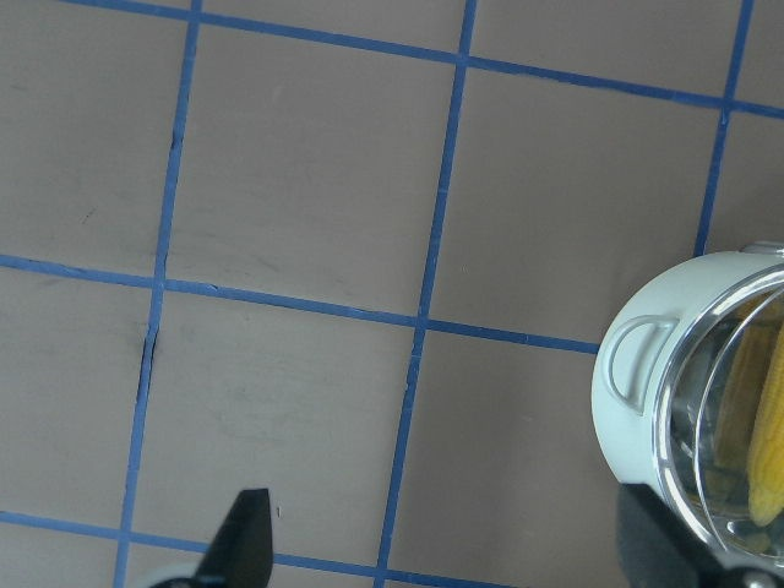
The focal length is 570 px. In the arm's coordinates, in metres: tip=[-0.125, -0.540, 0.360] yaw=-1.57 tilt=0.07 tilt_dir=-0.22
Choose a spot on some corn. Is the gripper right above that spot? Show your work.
Corn: at (766, 452)
Spot straight below the gripper: (403, 342)
Gap right in the image ≈ 0.280 m
Gap up in the image ≈ -0.080 m
Image right, in the arm's axes = (cos(yaw), sin(yaw)) = (cos(-1.57), sin(-1.57)) = (0.001, -1.000)
Image up, in the arm's axes = (-sin(yaw), cos(yaw)) = (1.000, 0.001)
Move = gap right × image right + gap up × image up = 0.280 × (0.001, -1.000) + (-0.080) × (1.000, 0.001) = (-0.080, -0.280) m
Goal = tip + move = (-0.125, -0.540) + (-0.080, -0.280) = (-0.205, -0.820) m
Length of the move = √((-0.080)² + (-0.280)²) = 0.291 m
Lined up (within 0.02 m)? 0.291 ≥ 0.02, so no
